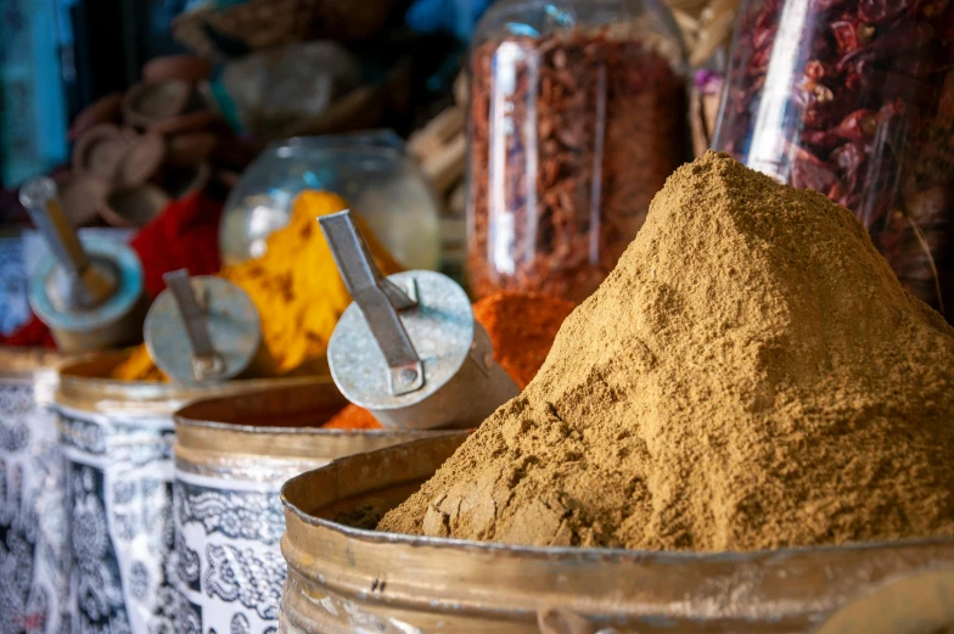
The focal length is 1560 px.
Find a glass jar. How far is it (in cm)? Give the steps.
Pixel: (338, 174)
Endpoints: (229, 196), (433, 196)
Span in the image = 433 − 229 = 204 px
Actual span ≈ 25.1 cm
Depth = focal length × actual span ÷ span in the image = 1560 × 25.1 ÷ 204 = 191.9 cm
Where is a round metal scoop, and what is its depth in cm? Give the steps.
Pixel: (409, 342)
Endpoints: (319, 220), (477, 422)
Span in the image = √((477 − 319)² + (422 − 220)²) = 256 px
Actual span ≈ 18.7 cm
Depth = focal length × actual span ÷ span in the image = 1560 × 18.7 ÷ 256 = 114.0 cm
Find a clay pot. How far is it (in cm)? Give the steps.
Pixel: (184, 123)
Endpoints: (149, 129), (218, 117)
Span in the image = √((218 − 149)² + (129 − 117)²) = 70 px
Actual span ≈ 12.0 cm
Depth = focal length × actual span ÷ span in the image = 1560 × 12.0 ÷ 70 = 267.4 cm
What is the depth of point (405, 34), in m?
3.12
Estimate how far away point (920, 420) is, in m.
0.92
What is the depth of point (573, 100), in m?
1.54
